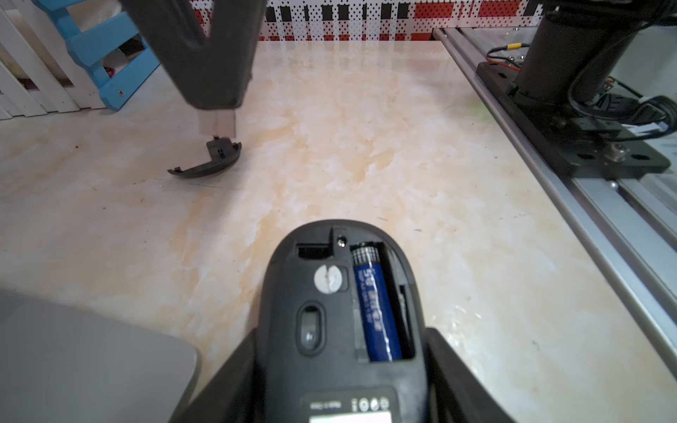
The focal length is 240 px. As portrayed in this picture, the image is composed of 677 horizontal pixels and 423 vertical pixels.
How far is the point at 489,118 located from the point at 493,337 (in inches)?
7.61

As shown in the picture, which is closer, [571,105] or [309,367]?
[309,367]

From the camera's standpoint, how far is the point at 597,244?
0.129m

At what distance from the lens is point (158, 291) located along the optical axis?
0.118 m

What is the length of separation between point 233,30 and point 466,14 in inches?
20.71

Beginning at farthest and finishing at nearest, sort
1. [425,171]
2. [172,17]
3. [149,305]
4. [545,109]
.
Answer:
1. [545,109]
2. [425,171]
3. [149,305]
4. [172,17]

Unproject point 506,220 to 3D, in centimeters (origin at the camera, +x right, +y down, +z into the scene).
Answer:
(9.9, 0.6, 14.3)

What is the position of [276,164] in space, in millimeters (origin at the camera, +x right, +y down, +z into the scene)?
(-51, -32, 185)

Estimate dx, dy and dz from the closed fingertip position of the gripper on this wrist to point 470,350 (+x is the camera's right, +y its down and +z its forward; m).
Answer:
(0.053, 0.004, 0.003)

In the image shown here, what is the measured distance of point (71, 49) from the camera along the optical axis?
0.687ft

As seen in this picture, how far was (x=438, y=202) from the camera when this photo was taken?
6.07 inches

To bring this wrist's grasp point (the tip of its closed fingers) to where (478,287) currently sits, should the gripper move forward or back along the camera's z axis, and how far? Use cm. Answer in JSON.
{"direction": "forward", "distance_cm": 2.1}

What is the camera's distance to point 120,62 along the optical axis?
0.968 feet

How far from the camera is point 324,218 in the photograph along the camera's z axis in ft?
0.483

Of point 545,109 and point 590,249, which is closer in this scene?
point 590,249

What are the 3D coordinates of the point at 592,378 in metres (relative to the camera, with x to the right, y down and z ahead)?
(0.096, 0.061, 0.091)

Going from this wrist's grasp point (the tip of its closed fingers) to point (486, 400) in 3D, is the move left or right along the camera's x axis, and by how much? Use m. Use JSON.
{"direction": "right", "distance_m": 0.033}

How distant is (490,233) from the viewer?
0.450ft

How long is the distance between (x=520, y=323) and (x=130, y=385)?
0.156 m

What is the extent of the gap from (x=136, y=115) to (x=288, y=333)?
0.937 feet

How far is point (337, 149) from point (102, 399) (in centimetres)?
17.5

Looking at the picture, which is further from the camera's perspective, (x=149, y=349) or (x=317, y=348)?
(x=149, y=349)

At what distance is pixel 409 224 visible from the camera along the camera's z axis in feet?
0.468

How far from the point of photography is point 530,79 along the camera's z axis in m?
0.203

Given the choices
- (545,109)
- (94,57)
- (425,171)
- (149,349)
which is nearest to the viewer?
(149,349)

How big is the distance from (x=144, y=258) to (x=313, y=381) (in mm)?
120

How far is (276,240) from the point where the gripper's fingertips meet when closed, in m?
0.065
